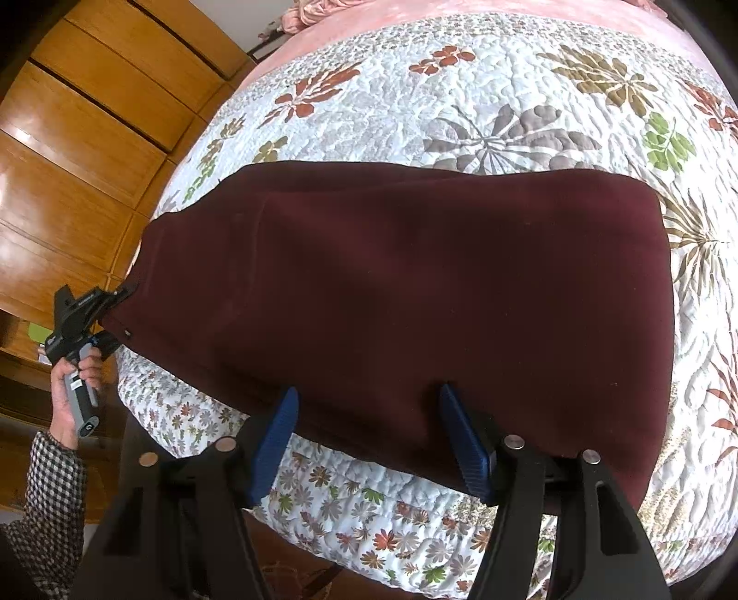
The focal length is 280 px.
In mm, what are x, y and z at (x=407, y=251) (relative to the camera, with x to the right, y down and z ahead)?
(19, -31, 136)

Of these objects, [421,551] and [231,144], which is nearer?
[421,551]

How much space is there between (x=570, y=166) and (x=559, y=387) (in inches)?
5.54

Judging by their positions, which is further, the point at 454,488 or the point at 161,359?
the point at 161,359

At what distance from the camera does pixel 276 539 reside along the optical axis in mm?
147

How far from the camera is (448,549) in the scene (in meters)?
0.100

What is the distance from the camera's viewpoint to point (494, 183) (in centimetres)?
12.7

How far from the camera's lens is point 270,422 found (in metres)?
0.089

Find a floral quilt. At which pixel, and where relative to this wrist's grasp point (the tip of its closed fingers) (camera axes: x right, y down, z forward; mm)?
[485,83], offset (104, -246, 49)

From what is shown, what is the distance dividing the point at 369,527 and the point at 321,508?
3.1 cm

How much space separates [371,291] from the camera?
0.136 meters

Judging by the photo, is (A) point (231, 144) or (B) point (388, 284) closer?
(B) point (388, 284)

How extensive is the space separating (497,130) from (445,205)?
100 millimetres

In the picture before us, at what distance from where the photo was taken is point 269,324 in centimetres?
15.4

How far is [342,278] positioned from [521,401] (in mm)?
103

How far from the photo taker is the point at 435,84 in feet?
0.663

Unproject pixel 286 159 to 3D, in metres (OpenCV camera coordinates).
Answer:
(-0.087, -0.163, 0.258)

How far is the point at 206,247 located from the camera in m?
0.189
